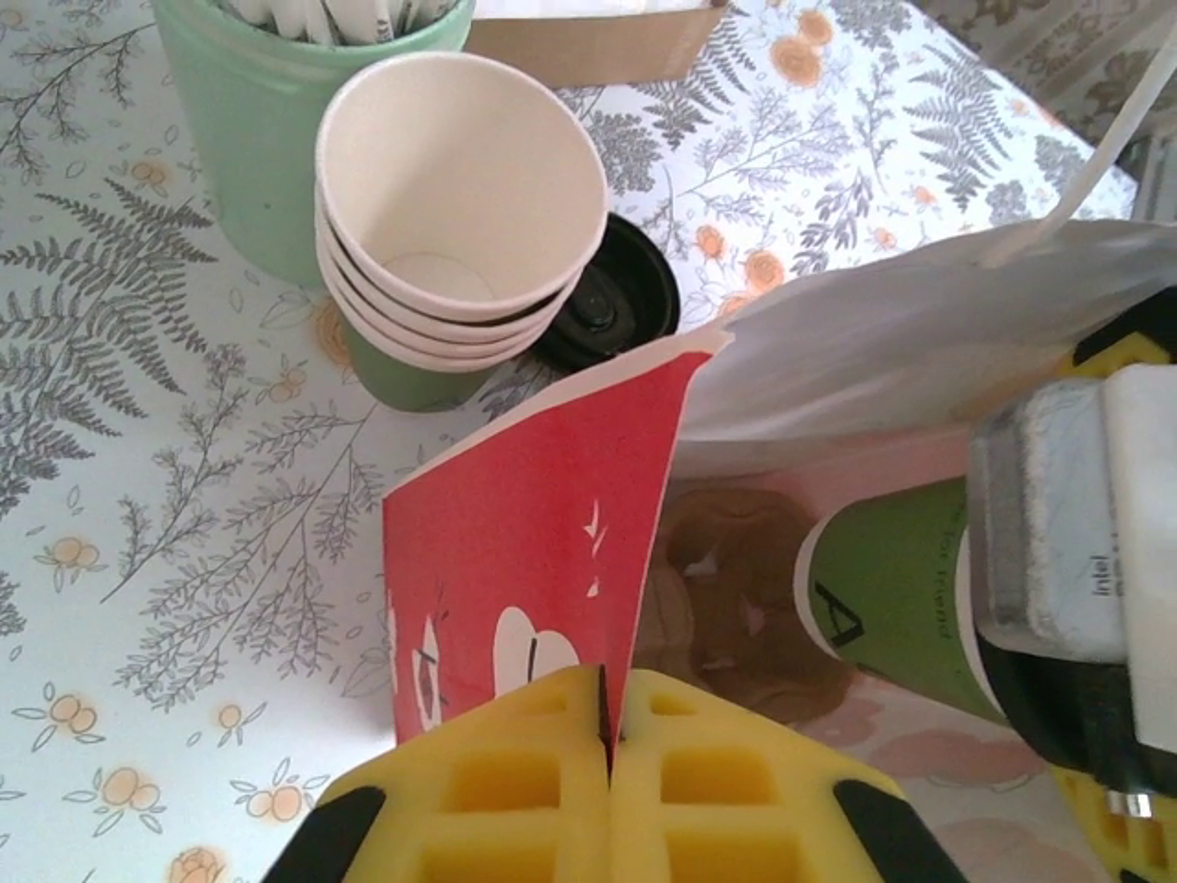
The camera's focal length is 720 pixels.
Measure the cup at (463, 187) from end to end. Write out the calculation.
True span ≈ 8.7 cm
Opposite edges: (384, 61), (535, 303)
Span in the image = √((535 - 384)² + (303 - 61)²) = 285 px
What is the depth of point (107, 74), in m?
0.345
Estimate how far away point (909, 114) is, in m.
0.527
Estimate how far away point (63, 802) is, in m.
0.269
